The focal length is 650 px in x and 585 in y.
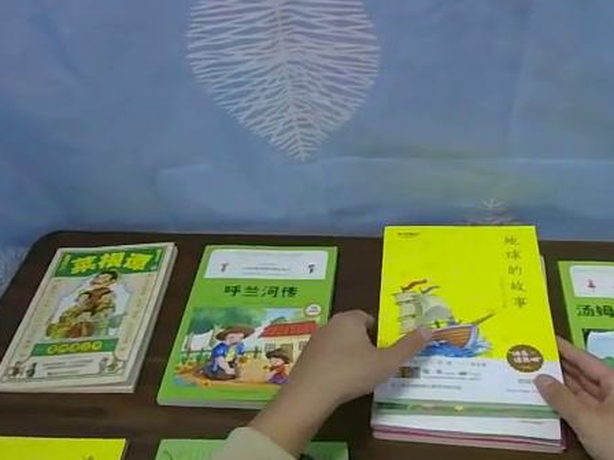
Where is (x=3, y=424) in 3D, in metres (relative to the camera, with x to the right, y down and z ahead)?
(-0.282, 0.202, 0.625)

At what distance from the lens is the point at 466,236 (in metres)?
0.71

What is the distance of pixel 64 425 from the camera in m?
0.62

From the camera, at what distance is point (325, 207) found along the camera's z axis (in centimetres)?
75.4

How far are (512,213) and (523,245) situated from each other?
4.5cm

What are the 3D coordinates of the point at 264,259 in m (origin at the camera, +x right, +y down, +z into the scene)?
(-0.047, 0.038, 0.747)

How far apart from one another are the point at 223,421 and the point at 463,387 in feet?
0.73

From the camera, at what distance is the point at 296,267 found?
73.3cm

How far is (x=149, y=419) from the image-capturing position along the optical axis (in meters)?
0.61

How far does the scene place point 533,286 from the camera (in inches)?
25.30

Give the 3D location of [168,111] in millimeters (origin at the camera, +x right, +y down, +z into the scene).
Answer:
(-129, -124, 628)

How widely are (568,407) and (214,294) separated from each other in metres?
0.38

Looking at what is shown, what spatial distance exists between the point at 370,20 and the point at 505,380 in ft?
1.19

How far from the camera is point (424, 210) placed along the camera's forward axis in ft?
2.41

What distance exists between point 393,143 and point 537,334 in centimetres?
25.0

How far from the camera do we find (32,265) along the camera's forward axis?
786 millimetres

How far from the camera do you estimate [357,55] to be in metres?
0.57
